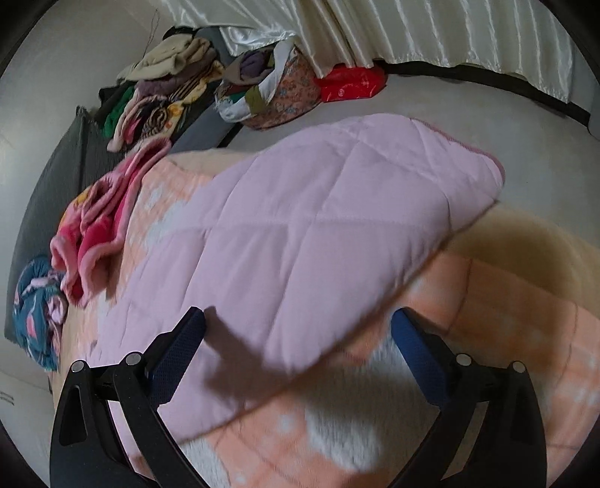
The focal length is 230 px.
In camera coordinates, the spot at pixel (141,220) has a depth of 11.1in.
The z-distance from the camera to the spot at pixel (344,339) is 3.4in.
From where the picture was taken, the spot at pixel (314,211) is about 4.4in away.
Of the spot at pixel (376,92) and the spot at pixel (185,111), the one nearer the lens is the spot at pixel (376,92).
